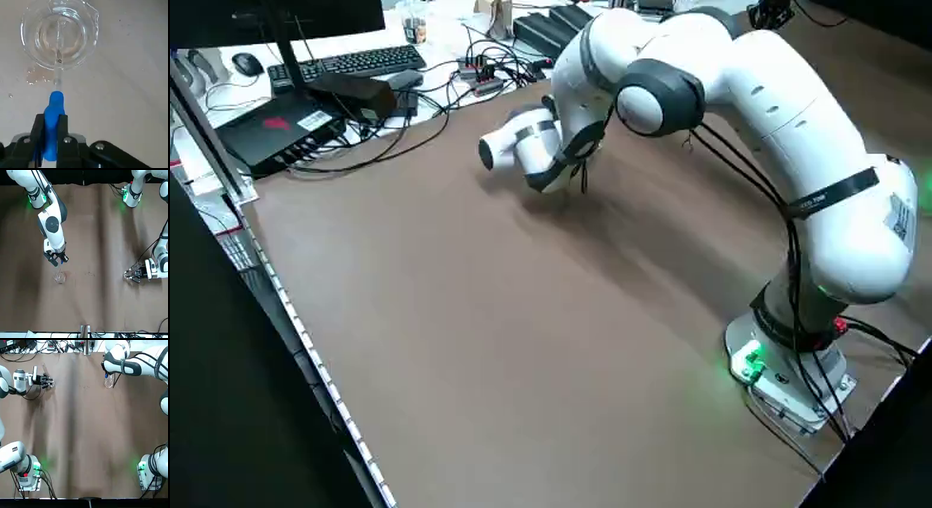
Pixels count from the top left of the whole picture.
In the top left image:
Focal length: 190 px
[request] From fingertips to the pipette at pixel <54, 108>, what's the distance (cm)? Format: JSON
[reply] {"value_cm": 1.3}
